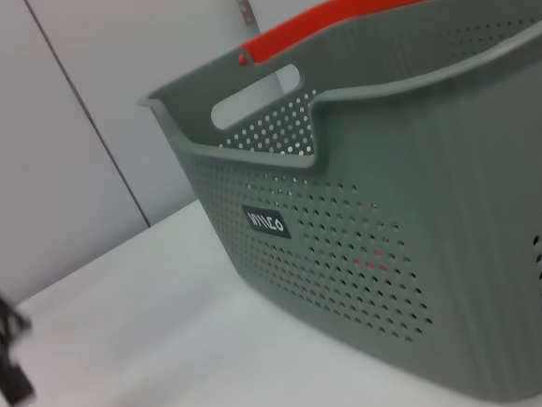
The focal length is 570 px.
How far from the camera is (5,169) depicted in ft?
2.40

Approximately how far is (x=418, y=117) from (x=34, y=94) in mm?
624

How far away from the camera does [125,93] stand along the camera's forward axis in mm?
779

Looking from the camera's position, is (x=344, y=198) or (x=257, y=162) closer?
(x=344, y=198)

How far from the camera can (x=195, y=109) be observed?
0.53m

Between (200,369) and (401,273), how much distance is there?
0.728 feet

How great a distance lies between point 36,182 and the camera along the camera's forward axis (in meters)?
0.75

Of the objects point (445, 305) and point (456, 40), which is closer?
point (445, 305)

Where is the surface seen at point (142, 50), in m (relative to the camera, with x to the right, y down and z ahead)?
(-0.174, -0.207, 0.776)

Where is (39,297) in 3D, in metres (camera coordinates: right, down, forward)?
(-0.290, 0.119, 0.719)

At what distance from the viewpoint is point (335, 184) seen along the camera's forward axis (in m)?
0.29

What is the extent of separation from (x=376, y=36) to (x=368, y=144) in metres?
0.33

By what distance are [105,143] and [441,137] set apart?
24.56 inches

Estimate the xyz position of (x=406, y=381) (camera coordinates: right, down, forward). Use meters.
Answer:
(0.085, 0.112, 0.357)

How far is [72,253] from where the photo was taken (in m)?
0.79

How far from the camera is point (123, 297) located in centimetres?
62.4

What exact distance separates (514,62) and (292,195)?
0.491 ft

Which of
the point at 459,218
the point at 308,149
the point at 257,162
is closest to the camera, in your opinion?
the point at 459,218

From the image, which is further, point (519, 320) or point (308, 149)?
point (308, 149)

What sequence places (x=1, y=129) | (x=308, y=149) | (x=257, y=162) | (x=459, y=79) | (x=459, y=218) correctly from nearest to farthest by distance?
(x=459, y=79)
(x=459, y=218)
(x=257, y=162)
(x=308, y=149)
(x=1, y=129)

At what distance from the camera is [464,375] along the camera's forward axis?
12.23 inches

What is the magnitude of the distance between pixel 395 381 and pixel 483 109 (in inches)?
7.89

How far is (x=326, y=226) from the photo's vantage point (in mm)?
327
